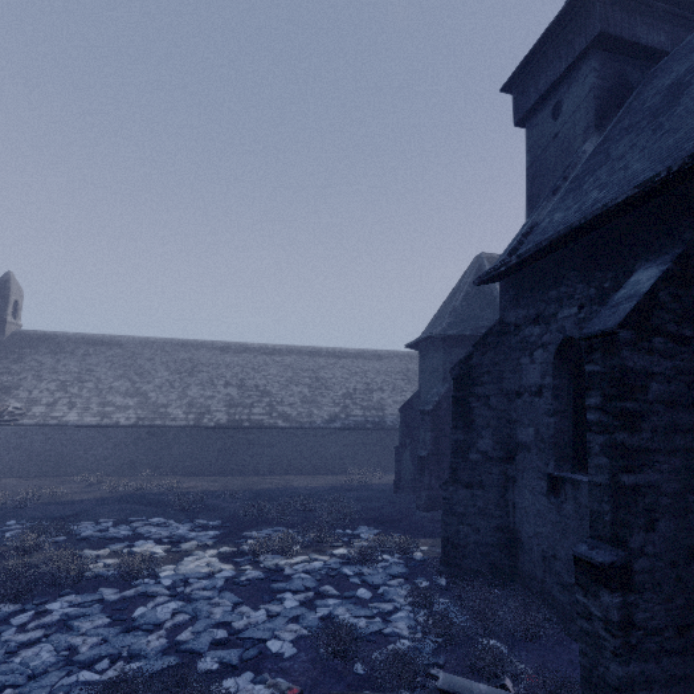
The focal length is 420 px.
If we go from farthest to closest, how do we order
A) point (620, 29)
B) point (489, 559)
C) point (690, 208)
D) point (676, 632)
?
1. point (620, 29)
2. point (489, 559)
3. point (690, 208)
4. point (676, 632)

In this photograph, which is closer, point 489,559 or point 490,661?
point 490,661

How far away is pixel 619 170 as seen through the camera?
790 cm

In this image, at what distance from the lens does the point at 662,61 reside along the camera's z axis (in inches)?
431

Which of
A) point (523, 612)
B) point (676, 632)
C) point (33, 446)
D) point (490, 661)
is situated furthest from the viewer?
point (33, 446)

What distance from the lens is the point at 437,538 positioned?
1318cm

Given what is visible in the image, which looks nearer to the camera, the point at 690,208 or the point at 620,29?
the point at 690,208

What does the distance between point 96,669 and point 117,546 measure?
20.4 ft

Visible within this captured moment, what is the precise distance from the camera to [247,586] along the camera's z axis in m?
9.52

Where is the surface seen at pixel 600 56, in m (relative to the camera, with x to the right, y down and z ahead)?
(6.92, -7.89, 11.37)

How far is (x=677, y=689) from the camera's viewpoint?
15.5 feet

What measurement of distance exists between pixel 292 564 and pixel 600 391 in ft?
28.7

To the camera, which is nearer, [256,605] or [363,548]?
[256,605]

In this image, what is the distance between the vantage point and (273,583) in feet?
31.7

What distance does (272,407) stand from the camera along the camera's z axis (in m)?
28.2

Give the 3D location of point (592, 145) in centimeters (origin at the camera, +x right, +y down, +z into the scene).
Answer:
(651, -532, 1102)

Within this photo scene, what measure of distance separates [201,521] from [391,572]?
7.55 meters

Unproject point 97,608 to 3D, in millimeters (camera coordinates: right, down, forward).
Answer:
(-4784, 5048, 8285)

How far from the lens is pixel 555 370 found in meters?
8.28

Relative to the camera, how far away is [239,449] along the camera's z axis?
26.4m

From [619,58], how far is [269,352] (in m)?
27.2

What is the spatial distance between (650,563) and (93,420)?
27.4 metres

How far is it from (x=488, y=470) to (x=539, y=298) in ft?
13.4
